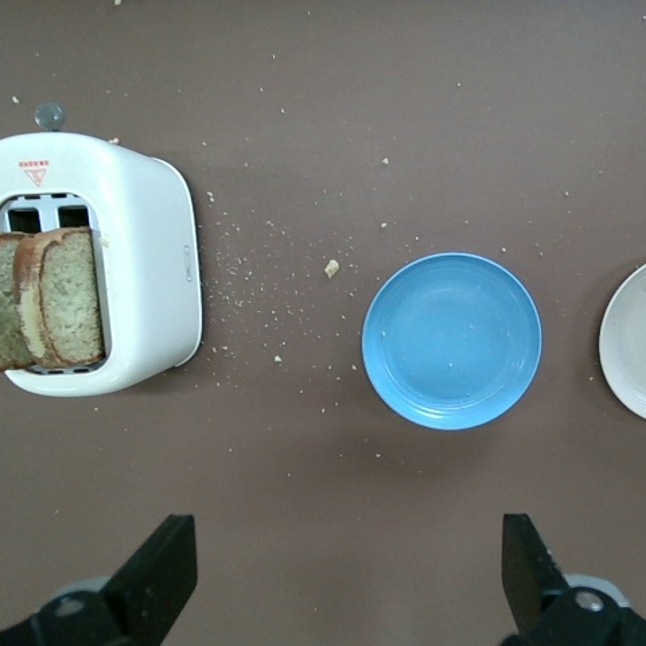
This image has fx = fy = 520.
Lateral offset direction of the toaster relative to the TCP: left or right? left
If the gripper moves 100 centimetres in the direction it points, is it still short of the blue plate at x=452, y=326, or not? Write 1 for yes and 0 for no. 0
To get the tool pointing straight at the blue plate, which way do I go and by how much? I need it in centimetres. right: 8.6, up: 2.8
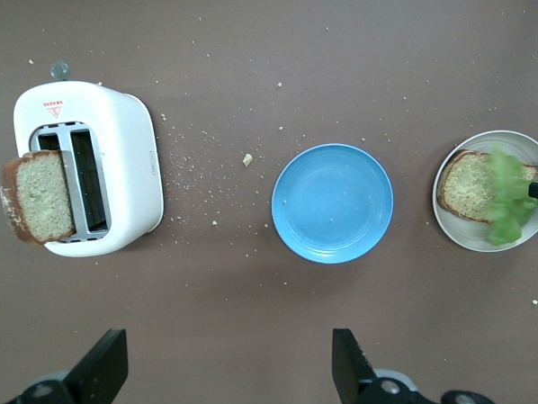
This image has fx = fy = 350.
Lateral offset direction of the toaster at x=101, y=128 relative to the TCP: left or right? left
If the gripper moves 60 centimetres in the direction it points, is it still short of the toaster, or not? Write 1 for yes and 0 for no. 0
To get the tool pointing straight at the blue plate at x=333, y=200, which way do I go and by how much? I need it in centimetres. right: 14.3, up: 3.3
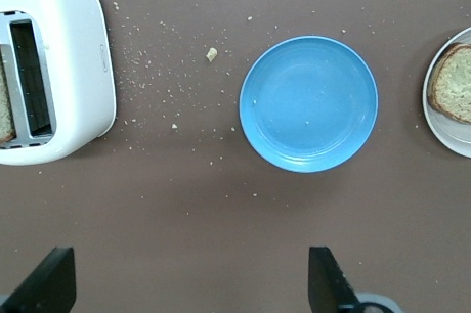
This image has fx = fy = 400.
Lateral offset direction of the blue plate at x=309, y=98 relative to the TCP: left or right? right
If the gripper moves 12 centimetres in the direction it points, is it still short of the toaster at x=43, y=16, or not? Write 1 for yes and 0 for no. 1
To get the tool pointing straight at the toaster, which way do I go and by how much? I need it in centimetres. left: 17.6, up: 13.4
